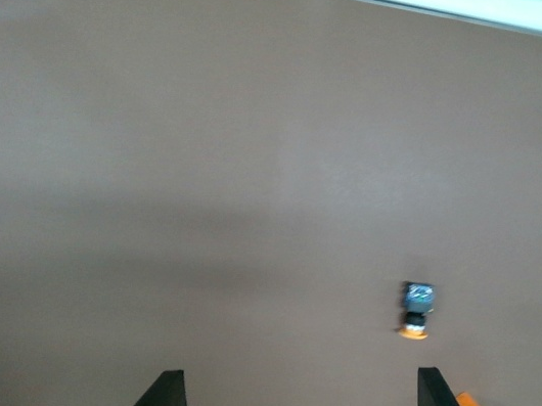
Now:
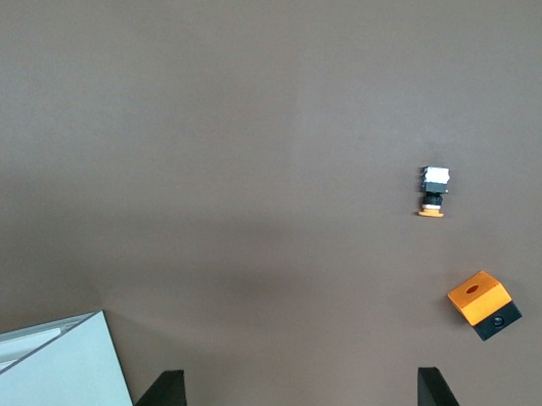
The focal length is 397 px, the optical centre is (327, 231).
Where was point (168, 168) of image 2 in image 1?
[117, 270]
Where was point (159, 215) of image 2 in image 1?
[102, 322]
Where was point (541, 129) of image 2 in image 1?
[530, 246]
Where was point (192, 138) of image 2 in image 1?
[148, 238]
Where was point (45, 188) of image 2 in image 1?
out of view
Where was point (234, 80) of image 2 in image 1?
[201, 176]
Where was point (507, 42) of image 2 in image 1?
[498, 155]
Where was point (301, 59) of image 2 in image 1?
[277, 159]
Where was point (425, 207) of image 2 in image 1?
[407, 327]
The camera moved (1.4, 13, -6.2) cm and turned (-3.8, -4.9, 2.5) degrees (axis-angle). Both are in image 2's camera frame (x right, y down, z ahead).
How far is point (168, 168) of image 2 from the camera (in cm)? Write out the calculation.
Same point in image 1: (117, 270)
Lens distortion: small
Corrected for the turn = (117, 270) rotated by (3.8, 4.9, -2.5) degrees = (161, 251)
Parallax in y = 251 − 168 = 83 px
Pixels from centre = 251 − 231 = 20 px
Depth = (focal length × move down − pixels from centre × move ahead) ÷ parallax = (397 × 13 − 20 × (-6.2)) ÷ 83 = (5161 − (-124)) ÷ 83 = 5285 ÷ 83 = 63.7 cm
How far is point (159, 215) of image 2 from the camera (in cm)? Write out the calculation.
Same point in image 1: (102, 322)
Lens distortion: small
Corrected for the turn = (102, 322) rotated by (3.8, 4.9, -2.5) degrees = (151, 300)
Parallax in y = 300 − 215 = 85 px
Pixels from centre = 300 − 231 = 69 px
Depth = (focal length × move down − pixels from centre × move ahead) ÷ parallax = (397 × 13 − 69 × (-6.2)) ÷ 85 = (5161 − (-427.8)) ÷ 85 = 5588.8 ÷ 85 = 65.8 cm
